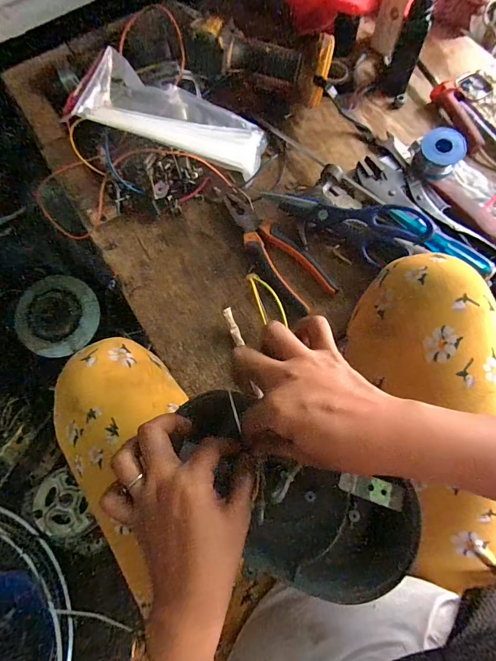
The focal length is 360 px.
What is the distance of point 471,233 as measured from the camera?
0.449 m

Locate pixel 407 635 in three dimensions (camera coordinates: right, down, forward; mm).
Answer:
(120, 229, 274)

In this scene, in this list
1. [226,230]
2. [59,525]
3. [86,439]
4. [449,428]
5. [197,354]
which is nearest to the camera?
[449,428]

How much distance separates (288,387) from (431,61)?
594 mm

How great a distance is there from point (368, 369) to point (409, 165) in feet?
0.999

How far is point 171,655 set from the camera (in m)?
0.229

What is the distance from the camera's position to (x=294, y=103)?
0.520 meters

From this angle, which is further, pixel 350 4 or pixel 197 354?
pixel 350 4

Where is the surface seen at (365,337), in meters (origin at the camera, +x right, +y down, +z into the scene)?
(0.117, 0.007, 0.363)

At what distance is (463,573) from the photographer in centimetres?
33.7

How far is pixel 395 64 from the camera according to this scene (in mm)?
511

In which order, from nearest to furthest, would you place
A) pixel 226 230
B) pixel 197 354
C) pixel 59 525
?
pixel 197 354 → pixel 226 230 → pixel 59 525

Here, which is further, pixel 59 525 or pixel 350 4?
pixel 59 525

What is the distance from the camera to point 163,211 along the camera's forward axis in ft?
1.596

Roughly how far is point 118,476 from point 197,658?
4.95 inches

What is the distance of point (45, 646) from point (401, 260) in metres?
0.780

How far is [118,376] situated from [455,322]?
1.047 feet

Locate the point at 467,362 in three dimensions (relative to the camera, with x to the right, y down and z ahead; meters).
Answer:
(0.189, 0.027, 0.313)

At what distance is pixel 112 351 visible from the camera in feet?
1.262

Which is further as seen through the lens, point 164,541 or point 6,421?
point 6,421

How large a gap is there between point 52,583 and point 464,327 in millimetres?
709

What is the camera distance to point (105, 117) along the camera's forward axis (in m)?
0.438

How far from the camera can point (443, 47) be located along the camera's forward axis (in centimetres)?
56.9
